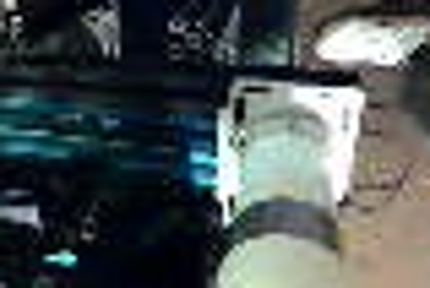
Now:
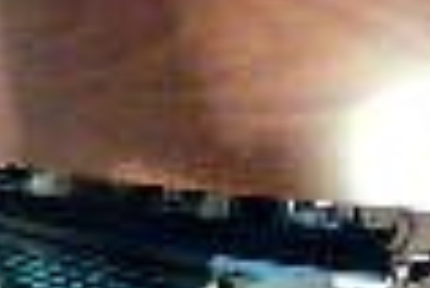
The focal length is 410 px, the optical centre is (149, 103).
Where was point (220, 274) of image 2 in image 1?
[234, 91]
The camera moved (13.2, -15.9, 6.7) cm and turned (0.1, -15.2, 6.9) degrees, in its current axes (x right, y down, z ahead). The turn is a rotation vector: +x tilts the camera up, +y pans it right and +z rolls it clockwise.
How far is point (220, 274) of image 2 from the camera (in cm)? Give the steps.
In image 1: (234, 91)
Lens distortion: too large to triangulate
Depth by eye ≈ 30.3 cm
